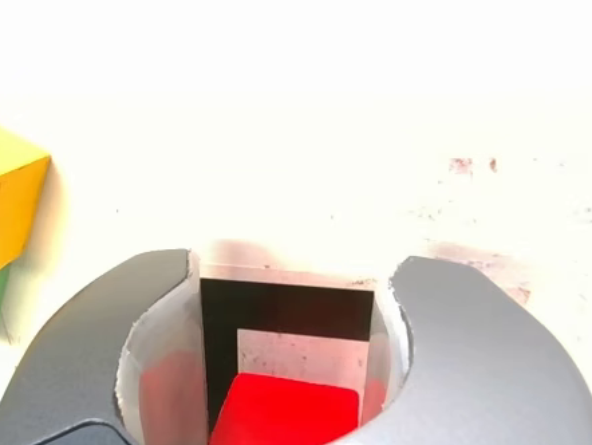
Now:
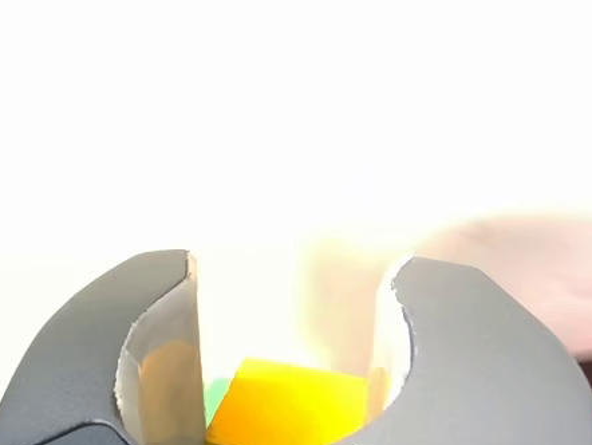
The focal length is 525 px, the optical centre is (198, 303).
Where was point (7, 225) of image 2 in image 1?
out of view
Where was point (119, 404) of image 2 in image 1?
on the gripper
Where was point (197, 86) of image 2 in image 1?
out of view
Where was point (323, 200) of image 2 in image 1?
[78, 4]
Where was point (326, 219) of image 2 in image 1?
[76, 31]
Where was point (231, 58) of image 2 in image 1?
out of view
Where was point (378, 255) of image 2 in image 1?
[124, 99]
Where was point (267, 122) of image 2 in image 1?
out of view
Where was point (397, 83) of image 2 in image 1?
out of view
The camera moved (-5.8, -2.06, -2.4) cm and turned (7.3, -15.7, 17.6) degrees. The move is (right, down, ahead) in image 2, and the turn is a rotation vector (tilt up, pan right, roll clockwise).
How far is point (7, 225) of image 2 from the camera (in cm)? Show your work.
Same point in image 1: out of view, so can't triangulate
Depth ≈ 24.9 cm
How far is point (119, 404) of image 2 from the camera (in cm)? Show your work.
Same point in image 1: it moves with the camera, so can't triangulate
Depth ≈ 7.6 cm
